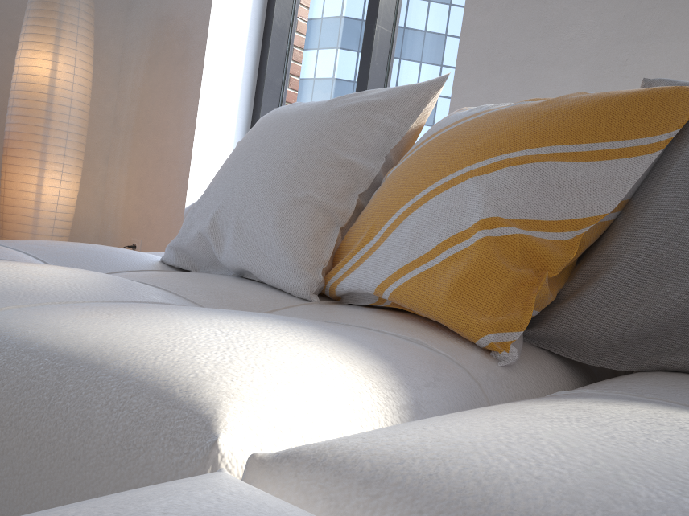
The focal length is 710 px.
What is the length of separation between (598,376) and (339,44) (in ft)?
8.67

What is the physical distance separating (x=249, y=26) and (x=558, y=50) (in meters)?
1.69

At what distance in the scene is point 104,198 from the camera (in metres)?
3.64

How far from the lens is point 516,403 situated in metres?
0.57

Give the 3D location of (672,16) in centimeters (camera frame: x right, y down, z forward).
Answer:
(91, -67, 204)

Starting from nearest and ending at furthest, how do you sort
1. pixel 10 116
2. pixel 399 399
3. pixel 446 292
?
pixel 399 399
pixel 446 292
pixel 10 116

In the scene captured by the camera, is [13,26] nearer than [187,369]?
No

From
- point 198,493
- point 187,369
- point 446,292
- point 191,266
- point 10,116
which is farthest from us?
point 10,116

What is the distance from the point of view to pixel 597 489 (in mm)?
373

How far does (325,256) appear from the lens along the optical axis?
119 cm

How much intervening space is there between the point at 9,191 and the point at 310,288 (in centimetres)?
245

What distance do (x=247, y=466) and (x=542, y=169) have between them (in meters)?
0.69

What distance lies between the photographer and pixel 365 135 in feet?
4.19

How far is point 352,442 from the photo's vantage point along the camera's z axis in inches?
16.8

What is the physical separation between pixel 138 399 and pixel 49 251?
3.27ft

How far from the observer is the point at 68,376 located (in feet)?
1.82

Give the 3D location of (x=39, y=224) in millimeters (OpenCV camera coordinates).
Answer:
(-1357, -149, 3125)

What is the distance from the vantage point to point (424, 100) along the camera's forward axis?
4.31ft

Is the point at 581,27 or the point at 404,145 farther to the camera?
the point at 581,27

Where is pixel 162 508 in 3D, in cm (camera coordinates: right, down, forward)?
(-7, 9, 26)

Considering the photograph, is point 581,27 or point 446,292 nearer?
point 446,292

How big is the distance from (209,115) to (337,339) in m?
2.75

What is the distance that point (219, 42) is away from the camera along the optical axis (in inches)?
129
